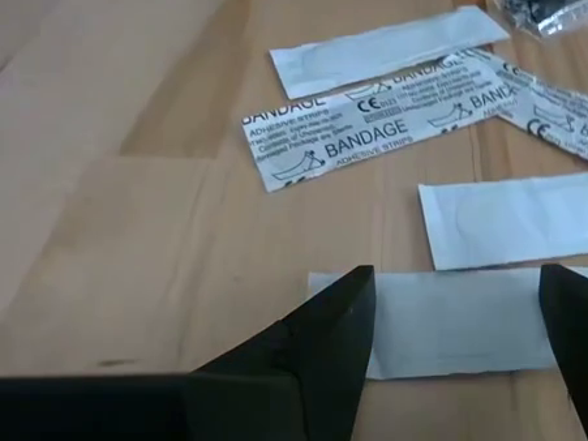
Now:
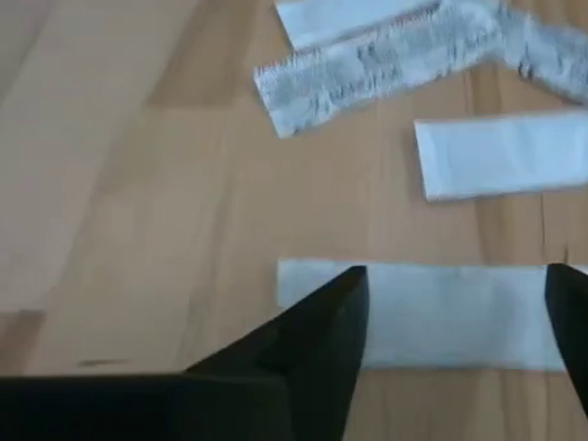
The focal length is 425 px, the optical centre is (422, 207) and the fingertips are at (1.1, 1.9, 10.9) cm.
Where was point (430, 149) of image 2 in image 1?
[436, 213]
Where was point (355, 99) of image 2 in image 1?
[354, 152]
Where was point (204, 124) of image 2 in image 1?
[181, 174]
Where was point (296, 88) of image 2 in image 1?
[289, 138]
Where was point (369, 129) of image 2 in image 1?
[368, 185]
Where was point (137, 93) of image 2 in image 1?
[108, 139]
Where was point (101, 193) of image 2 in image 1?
[54, 247]
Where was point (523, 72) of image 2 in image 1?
[532, 131]
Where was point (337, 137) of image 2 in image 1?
[332, 193]
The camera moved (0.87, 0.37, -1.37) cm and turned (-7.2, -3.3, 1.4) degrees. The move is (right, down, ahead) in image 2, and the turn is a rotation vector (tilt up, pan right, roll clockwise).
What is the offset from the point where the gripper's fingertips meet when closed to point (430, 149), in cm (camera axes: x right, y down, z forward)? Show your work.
Match in image 1: (436, 213)
Lens distortion: small
Corrected for the turn = (436, 213) rotated by (7.2, 3.3, -1.4) degrees = (460, 159)
Parallax in x = 460 - 430 = 30 px
Pixels from centre = 460 - 422 = 38 px
Depth = (focal length * move right - pixels from centre * move ahead) / parallax = (425 * 0.87 - 38 * (-1.37)) / 30 = (369.75 - (-52.06)) / 30 = 421.81 / 30 = 14.1 cm
Right of the camera = (x - centre x) * depth / focal length = (430 - 422) * 14.1 / 425 = 0.3 cm
Down from the camera = (y - centre y) * depth / focal length = (149 - 207) * 14.1 / 425 = -1.9 cm
From the fingertips = (right, down, depth) - fingertips = (0.3, -1.9, 14.1) - (1.1, 1.9, 10.9) = (-0.8, -3.8, 3.2) cm
If I closed now, would that point be between the fingertips? no
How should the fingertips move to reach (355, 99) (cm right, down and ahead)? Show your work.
Match in image 1: (354, 152)
Lens distortion: small
Corrected for the turn = (354, 152) rotated by (7.2, 3.3, -1.4) degrees = (376, 99)
Parallax in x = 376 - 355 = 21 px
Pixels from centre = 376 - 422 = -46 px
Depth = (focal length * move right - pixels from centre * move ahead) / parallax = (425 * 0.87 - (-46) * (-1.37)) / 21 = (369.75 - 63.02) / 21 = 306.73 / 21 = 14.6 cm
Right of the camera = (x - centre x) * depth / focal length = (355 - 422) * 14.6 / 425 = -2.3 cm
Down from the camera = (y - centre y) * depth / focal length = (99 - 207) * 14.6 / 425 = -3.7 cm
From the fingertips = (right, down, depth) - fingertips = (-2.3, -3.7, 14.6) - (1.1, 1.9, 10.9) = (-3.4, -5.6, 3.7) cm
If I closed now, would that point be between the fingertips? no
